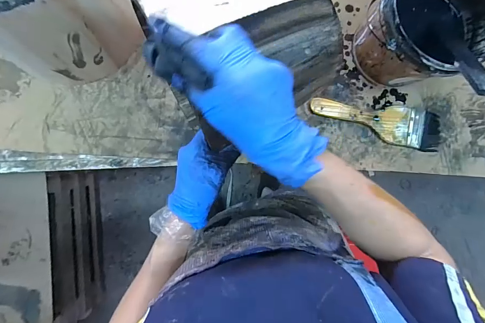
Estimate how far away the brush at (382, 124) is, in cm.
56.8
